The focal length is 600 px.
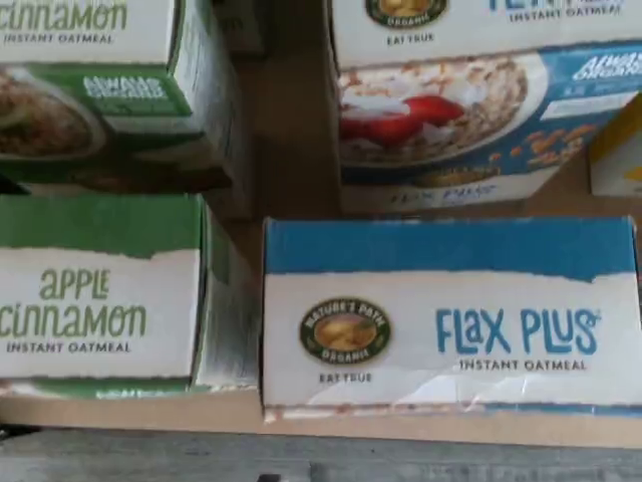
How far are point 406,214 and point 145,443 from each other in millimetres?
264

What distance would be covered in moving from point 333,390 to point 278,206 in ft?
0.783

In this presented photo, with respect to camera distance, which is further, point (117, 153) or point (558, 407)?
point (117, 153)

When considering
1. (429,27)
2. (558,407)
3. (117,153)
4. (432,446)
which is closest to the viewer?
(558,407)

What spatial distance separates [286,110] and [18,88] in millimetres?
215

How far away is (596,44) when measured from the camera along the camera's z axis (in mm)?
218

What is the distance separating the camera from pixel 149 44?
0.723 feet

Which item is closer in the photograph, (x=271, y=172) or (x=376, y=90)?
(x=376, y=90)

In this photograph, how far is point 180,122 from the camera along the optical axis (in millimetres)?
256

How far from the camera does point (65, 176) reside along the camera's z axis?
31.8 centimetres

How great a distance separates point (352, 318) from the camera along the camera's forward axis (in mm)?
194

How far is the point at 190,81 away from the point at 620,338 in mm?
182

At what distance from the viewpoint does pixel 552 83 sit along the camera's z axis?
237 mm

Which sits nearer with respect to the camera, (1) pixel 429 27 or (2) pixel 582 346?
(2) pixel 582 346

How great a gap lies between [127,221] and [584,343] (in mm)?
154

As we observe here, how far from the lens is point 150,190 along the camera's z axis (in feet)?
1.098

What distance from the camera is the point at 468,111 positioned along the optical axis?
0.252m

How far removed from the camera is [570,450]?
1.490ft

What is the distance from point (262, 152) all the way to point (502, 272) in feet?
0.845

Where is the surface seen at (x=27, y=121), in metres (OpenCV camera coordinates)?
(-0.130, -0.056, 0.262)

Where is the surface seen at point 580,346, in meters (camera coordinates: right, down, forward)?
(0.079, 0.030, 0.192)

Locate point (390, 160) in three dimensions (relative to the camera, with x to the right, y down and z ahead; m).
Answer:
(0.030, -0.045, 0.296)

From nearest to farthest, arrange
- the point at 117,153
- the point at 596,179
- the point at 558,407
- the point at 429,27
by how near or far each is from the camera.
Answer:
the point at 558,407
the point at 429,27
the point at 117,153
the point at 596,179
